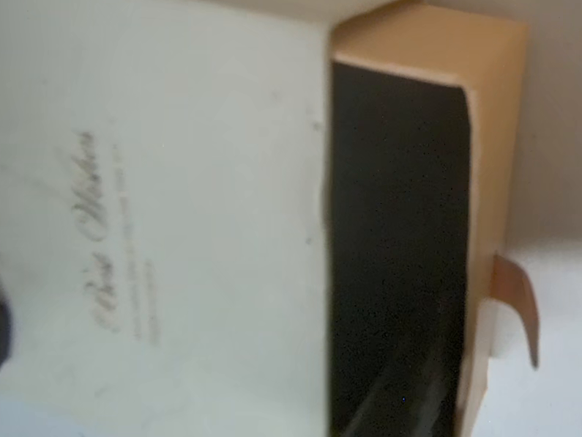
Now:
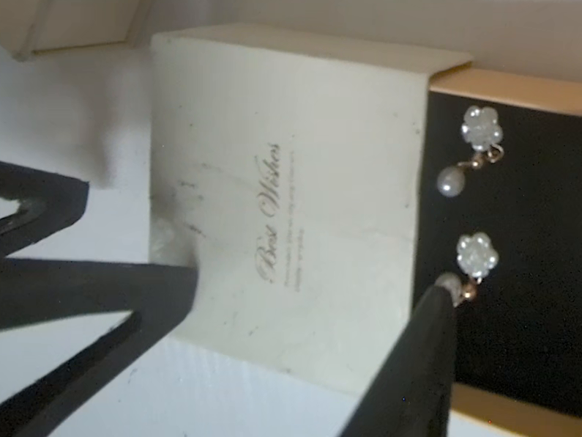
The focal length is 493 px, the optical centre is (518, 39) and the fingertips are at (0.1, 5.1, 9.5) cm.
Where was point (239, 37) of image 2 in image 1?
out of view
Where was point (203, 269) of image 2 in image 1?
[15, 305]
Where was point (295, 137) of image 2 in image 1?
[115, 123]
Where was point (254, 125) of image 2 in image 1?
[45, 101]
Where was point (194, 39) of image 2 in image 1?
out of view
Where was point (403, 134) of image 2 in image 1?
[291, 129]
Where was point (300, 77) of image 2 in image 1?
[111, 23]
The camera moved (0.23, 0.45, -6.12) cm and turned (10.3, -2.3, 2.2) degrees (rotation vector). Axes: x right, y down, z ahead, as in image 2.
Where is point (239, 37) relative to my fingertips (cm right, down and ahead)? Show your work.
In image 1: out of view, so can't triangulate
Estimated depth ≈ 15.7 cm
Right of the camera = (x - centre x) · depth / focal length = (239 - 518) · 15.7 / 493 = -8.9 cm
Down from the camera = (y - centre y) · depth / focal length = (37 - 39) · 15.7 / 493 = -0.1 cm
From the fingertips = (right, down, depth) - fingertips = (-8.9, -0.1, 15.7) - (0.1, 5.1, 9.5) = (-9.0, -5.2, 6.2) cm
Would the fingertips close on that exact spot? no
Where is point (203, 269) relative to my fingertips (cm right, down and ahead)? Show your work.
In image 1: (15, 305)
Lens distortion: small
With the camera's turn undone = (15, 305) rotated by (-10.3, 2.3, -2.2) degrees = (7, 440)
Shift in x = 7 - 203 = -196 px
Pixels from centre = 7 - 518 = -511 px
Depth = (focal length · move right - pixels from centre · move ahead) / shift = (493 · 0.23 - (-511) · (-6.12)) / (-196) = (113.39 - 3127.32) / (-196) = -3013.93 / (-196) = 15.4 cm
Right of the camera ≈ -9.9 cm
Down from the camera ≈ 6.7 cm
From the fingertips = (right, down, depth) - fingertips = (-9.9, 6.7, 15.4) - (0.1, 5.1, 9.5) = (-10.0, 1.6, 5.9) cm
Would the fingertips close on that exact spot? no
